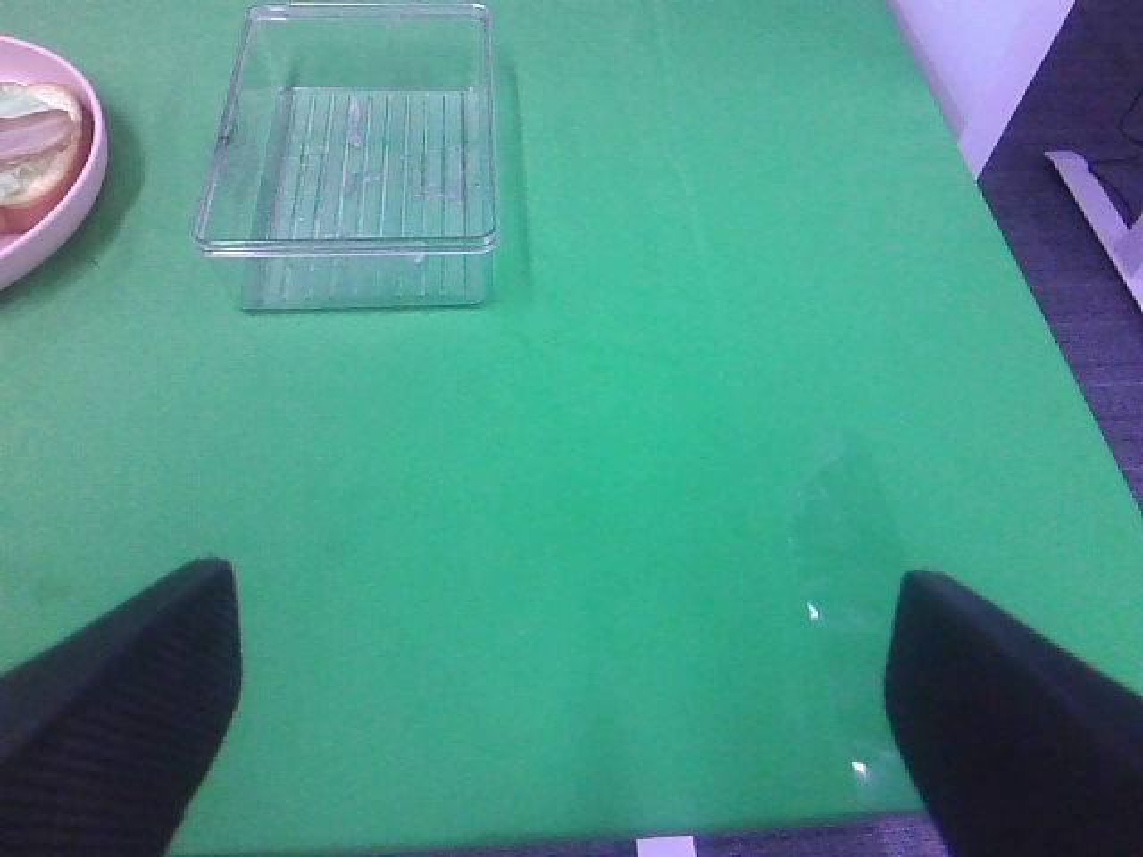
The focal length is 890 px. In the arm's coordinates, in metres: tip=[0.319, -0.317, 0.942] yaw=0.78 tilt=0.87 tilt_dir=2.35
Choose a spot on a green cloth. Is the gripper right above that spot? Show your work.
Green cloth: at (568, 540)
Spot straight below the gripper: (557, 791)
Gap right in the picture ~ 0.005 m
Gap up in the picture ~ 0.095 m
Picture right, in the arm's axes = (cos(yaw), sin(yaw)) = (cos(0.78), sin(0.78)) = (0.711, 0.703)
Picture up, in the arm's axes = (-sin(yaw), cos(yaw)) = (-0.703, 0.711)
Move = gap right * picture right + gap up * picture up = 0.005 * (0.711, 0.703) + 0.095 * (-0.703, 0.711) = (-0.063, 0.071) m
Goal = tip + move = (0.319, -0.317) + (-0.063, 0.071) = (0.256, -0.246) m
Distance to move = sqrt((-0.063)**2 + 0.071**2) = 0.095 m
Lined up (within 0.02 m)? 0.095 >= 0.02, so no
